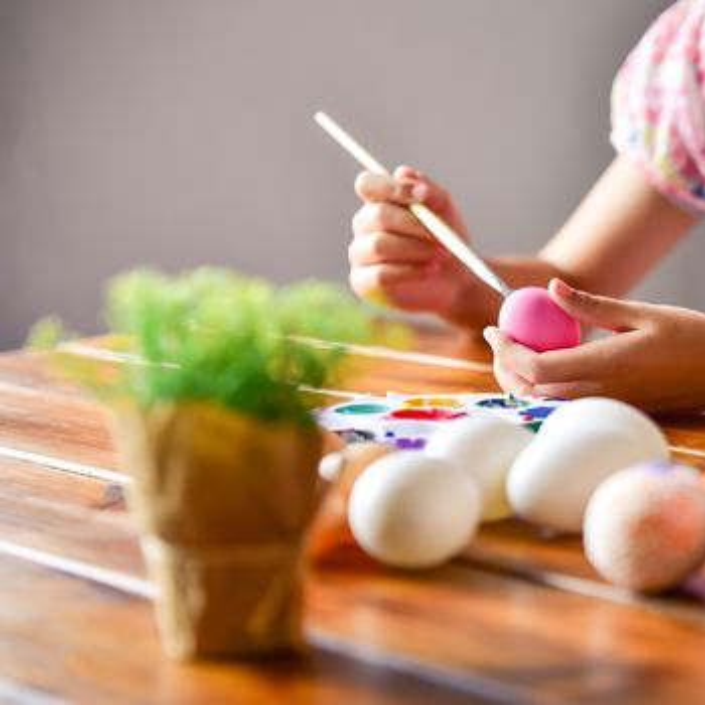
(1) Taking depth into account, what's the distance between the white egg seen at (x=571, y=472) and the paintbrush seen at (x=419, y=210)?
Solution: It's about 469 millimetres.
(2) The paintbrush width?
Solution: roughly 8 millimetres
(3) Looking at the picture, what's the actual width of the white egg seen at (x=571, y=472)?
Solution: That'd be about 39 millimetres.
